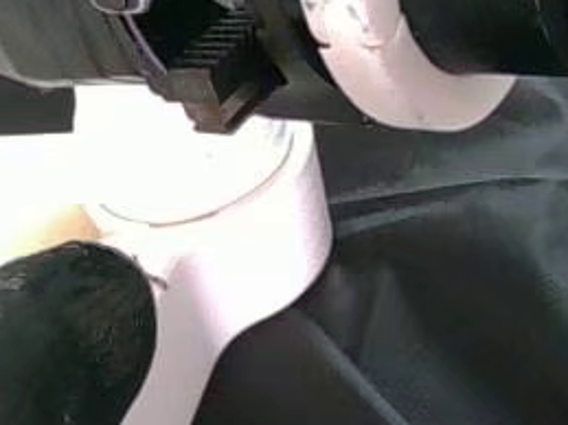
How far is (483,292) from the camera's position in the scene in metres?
0.243

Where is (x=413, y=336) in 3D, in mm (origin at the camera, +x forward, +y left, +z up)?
(239, -35, -33)

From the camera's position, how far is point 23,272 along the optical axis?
0.085m

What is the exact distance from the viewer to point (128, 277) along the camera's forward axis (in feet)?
0.313

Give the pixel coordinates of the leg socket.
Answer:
(224, 228)

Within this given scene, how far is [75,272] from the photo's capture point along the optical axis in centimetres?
8.8

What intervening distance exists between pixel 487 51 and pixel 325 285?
16.4cm

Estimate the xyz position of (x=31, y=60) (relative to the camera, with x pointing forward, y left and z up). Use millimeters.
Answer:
(150, 42, 26)

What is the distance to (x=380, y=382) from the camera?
0.229 metres

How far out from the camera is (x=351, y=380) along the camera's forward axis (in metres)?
0.233

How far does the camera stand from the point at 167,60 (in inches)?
4.69

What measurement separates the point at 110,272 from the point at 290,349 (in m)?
0.159

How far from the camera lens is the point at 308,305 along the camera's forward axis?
260 mm
